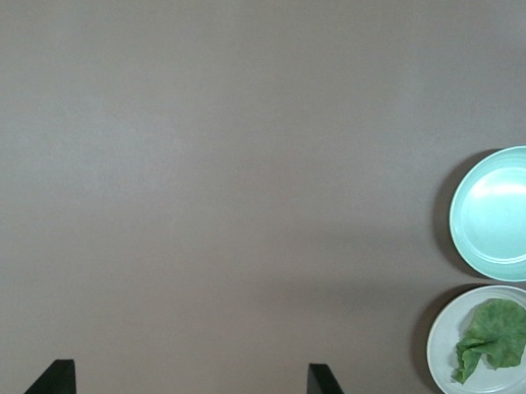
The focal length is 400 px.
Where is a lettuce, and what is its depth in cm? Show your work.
Pixel: (493, 336)
Opposite edges: (464, 331), (520, 359)
Size in the image = sqrt((520 - 464)^2 + (359 - 331)^2) = 63 px
Actual size ≈ 9.4 cm
Depth = focal length * actual size / size in the image = 400 * 9.4 / 63 = 59.7 cm
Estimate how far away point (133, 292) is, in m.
0.626
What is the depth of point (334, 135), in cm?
58.8
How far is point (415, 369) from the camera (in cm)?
62.5
